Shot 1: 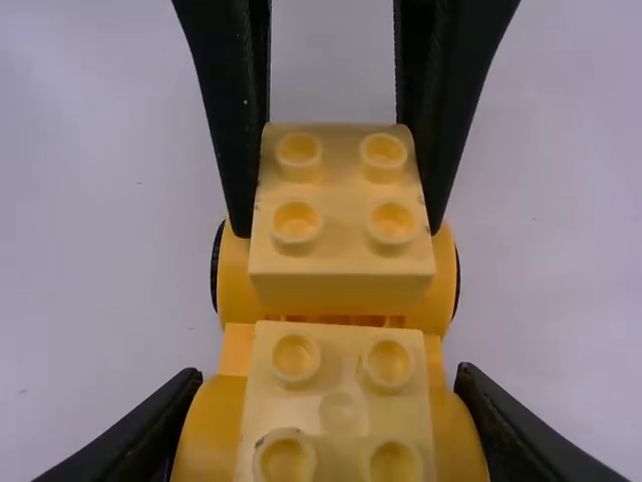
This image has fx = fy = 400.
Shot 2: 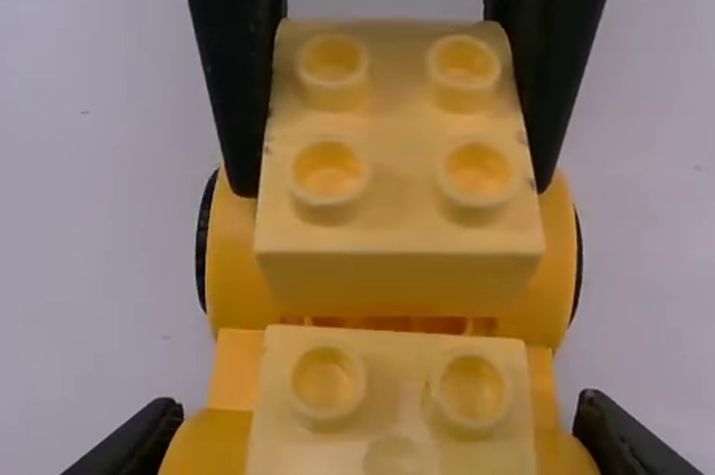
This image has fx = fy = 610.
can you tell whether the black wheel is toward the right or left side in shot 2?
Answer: Left.
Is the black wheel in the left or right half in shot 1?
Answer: Left.
